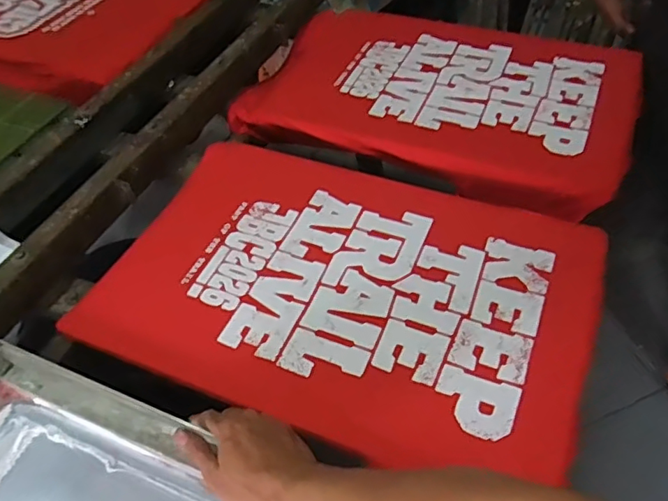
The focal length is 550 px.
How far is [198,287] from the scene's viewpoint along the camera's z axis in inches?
28.48

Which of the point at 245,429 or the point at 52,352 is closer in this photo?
the point at 245,429

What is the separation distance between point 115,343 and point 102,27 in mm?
842

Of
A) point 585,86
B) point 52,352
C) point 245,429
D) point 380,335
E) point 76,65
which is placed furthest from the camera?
point 76,65

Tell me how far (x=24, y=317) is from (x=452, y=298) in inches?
21.45

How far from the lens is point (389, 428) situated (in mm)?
580

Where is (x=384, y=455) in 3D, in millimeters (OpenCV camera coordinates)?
(53, 215, 564)

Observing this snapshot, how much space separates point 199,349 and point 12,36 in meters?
0.95

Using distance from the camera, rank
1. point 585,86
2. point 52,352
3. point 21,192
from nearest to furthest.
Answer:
point 52,352, point 21,192, point 585,86

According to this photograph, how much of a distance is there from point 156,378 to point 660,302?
1588mm

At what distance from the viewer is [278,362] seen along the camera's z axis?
0.64 metres

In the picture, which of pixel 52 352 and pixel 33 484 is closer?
pixel 33 484

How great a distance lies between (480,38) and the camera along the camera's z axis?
1.06m

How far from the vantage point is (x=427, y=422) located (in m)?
0.58

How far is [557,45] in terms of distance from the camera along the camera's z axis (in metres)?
1.02

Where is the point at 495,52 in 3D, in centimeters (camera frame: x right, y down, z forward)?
(30.5, -37.1, 102.6)

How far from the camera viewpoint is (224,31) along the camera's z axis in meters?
1.20

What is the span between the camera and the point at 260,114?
38.62 inches

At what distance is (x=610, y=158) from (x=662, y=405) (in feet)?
3.58

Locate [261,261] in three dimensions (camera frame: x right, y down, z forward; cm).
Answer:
(-9.8, 1.5, 74.3)

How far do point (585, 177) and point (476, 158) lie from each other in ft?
0.54

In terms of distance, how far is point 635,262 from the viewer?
1.69 m
